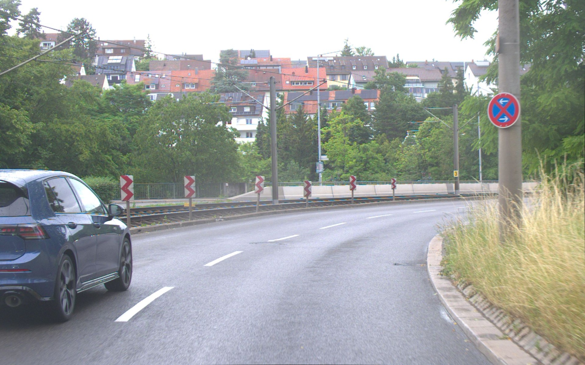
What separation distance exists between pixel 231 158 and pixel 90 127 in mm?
12754

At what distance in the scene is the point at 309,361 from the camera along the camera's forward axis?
26.5 feet

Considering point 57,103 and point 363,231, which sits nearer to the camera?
point 363,231

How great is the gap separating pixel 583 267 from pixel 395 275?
24.3ft

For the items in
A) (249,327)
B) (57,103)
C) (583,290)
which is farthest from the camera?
(57,103)

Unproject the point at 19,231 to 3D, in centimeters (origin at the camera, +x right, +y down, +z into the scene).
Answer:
(-231, 44, 890)

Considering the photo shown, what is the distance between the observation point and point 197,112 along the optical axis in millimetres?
67907

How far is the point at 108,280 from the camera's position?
1136cm

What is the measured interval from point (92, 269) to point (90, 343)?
1.92 meters

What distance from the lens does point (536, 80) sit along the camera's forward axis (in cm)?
2786

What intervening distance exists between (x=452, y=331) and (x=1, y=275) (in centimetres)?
410

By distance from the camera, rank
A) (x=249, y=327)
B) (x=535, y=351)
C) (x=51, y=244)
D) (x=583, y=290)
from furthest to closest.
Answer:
(x=249, y=327) > (x=51, y=244) > (x=535, y=351) > (x=583, y=290)

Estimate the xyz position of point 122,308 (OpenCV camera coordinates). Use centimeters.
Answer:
(-178, 137, 1107)

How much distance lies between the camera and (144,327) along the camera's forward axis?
972cm

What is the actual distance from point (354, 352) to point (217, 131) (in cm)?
6256

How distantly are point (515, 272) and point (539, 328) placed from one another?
167 cm

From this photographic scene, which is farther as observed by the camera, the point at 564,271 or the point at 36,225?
the point at 36,225

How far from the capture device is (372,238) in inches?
948

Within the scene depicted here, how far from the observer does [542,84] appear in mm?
29408

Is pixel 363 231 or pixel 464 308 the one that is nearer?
pixel 464 308

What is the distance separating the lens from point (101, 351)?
332 inches

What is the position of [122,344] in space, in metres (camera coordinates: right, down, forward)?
(-1.42, 1.39, 8.83)

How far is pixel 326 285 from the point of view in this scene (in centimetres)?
1357
